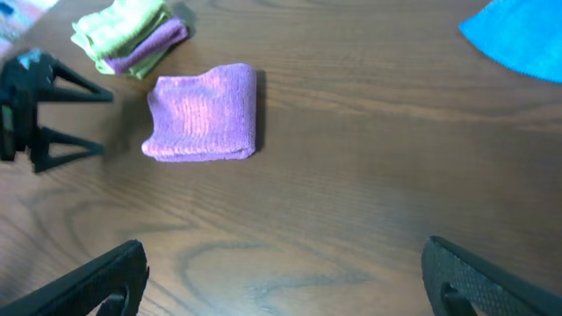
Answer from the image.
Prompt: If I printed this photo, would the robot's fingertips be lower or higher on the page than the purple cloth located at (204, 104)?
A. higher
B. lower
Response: B.

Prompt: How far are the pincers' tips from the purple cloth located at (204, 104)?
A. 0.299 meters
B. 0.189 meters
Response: A.

